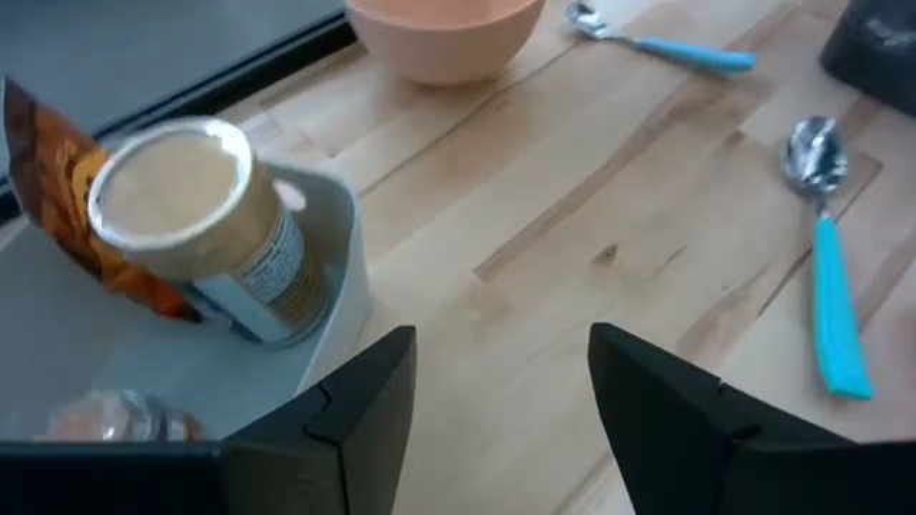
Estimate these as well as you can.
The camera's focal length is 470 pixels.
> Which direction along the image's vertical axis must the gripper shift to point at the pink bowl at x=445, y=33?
Up.
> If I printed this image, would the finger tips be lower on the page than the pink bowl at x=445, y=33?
Yes.
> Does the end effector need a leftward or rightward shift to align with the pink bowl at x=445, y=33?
Left.
